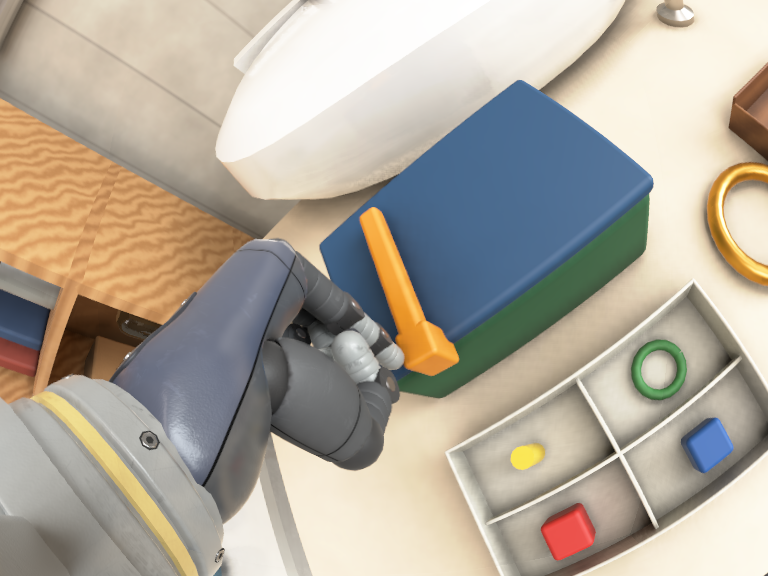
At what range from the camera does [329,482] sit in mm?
339

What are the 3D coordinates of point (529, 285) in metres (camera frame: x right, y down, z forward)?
(0.082, -0.001, 0.194)

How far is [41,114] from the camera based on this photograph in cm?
59.1

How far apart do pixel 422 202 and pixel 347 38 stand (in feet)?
0.633

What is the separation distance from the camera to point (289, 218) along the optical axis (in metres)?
0.544

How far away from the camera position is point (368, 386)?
14.4 cm

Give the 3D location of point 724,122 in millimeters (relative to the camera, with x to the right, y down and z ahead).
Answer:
(322, -156, 211)

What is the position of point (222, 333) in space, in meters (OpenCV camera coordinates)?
(-0.040, 0.011, 0.084)

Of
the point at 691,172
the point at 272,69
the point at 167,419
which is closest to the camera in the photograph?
the point at 167,419

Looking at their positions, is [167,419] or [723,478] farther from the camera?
[723,478]

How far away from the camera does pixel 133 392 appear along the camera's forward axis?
6.5cm

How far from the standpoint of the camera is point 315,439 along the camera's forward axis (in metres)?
0.101

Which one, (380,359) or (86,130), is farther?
(86,130)

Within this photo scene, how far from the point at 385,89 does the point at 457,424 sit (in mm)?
294

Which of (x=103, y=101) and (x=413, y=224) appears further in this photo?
(x=103, y=101)

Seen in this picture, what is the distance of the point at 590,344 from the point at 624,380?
0.132 ft

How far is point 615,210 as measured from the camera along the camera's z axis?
0.565 feet

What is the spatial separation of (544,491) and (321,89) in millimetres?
386

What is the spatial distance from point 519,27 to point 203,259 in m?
0.793

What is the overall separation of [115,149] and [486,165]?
1045mm

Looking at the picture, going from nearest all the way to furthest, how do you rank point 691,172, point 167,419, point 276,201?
point 167,419 → point 691,172 → point 276,201

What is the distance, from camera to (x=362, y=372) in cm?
14.9

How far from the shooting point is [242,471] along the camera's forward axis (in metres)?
0.072
